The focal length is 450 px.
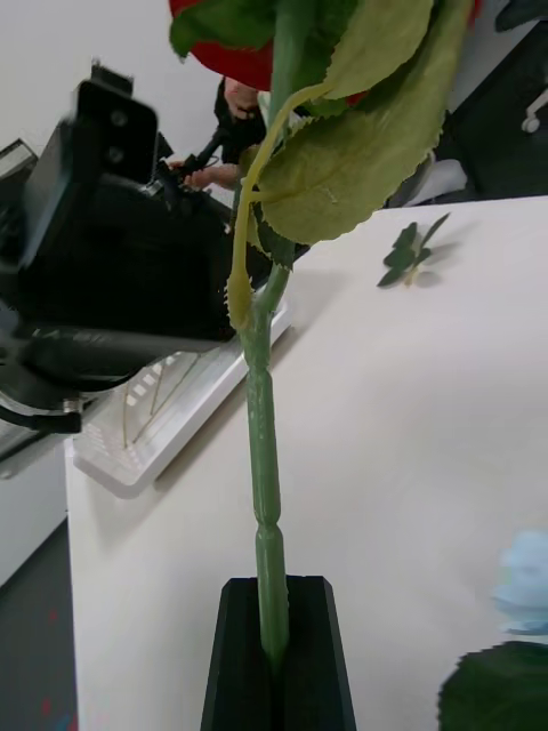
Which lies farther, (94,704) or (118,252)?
(94,704)

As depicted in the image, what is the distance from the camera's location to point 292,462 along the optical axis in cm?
47.2

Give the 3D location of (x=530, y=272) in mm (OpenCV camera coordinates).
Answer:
(252, -91, 428)

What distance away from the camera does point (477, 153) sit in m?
2.214

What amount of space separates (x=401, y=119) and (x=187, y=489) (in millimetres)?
528

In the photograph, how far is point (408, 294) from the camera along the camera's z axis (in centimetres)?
53.5

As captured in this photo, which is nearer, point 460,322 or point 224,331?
point 224,331

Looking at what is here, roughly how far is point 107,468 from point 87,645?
19.9 cm

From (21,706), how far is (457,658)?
2.105 metres

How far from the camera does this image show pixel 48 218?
0.153 metres

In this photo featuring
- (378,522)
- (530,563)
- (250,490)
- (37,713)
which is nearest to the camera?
(530,563)

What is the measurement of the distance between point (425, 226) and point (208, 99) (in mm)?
1856

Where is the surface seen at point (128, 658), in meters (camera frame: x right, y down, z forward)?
(-0.138, 0.288, 0.439)

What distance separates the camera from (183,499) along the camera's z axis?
558 mm

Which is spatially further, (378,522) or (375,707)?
(378,522)

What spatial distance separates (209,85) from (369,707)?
7.663ft

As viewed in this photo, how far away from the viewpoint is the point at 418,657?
27.7cm

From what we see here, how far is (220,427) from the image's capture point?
61.2 cm

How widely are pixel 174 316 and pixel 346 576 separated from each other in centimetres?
26.1

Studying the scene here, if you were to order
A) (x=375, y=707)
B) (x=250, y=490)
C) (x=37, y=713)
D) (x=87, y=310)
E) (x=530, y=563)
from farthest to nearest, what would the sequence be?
(x=37, y=713), (x=250, y=490), (x=375, y=707), (x=530, y=563), (x=87, y=310)

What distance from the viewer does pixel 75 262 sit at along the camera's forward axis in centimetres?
16.7

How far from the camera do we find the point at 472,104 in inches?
103.22

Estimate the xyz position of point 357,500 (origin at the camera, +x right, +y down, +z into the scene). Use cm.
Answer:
(7.7, 11.5, 38.5)
